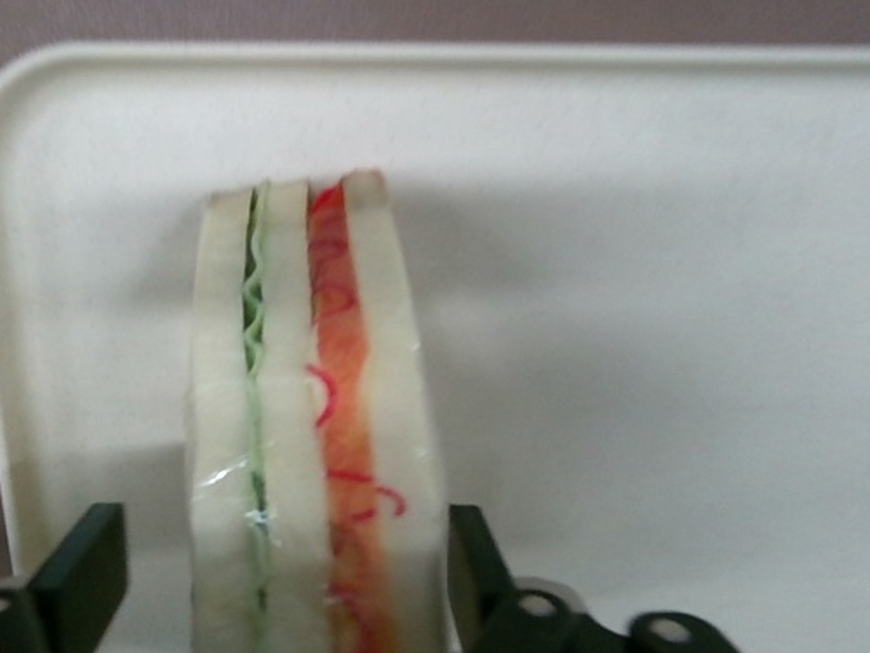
the tray at [649, 228] lateral side vs the fingertips ... right
in-hand camera vertical offset from the gripper's centerline to the tray at [649, 228] ... 6.9 cm up
